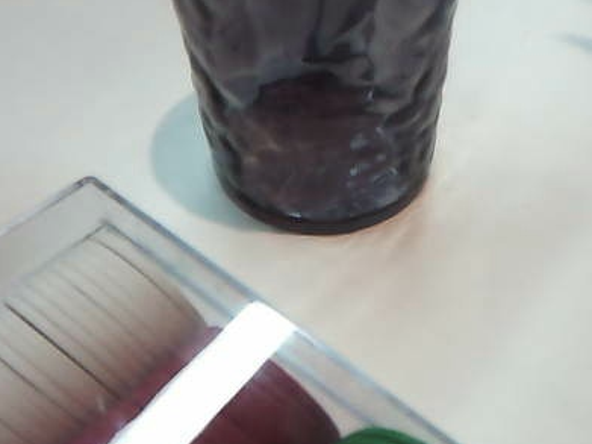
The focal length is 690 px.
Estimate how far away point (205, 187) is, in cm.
21.9
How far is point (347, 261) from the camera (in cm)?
20.2
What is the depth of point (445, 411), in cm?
17.3
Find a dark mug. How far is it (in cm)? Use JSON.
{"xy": [314, 70], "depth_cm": 16.4}
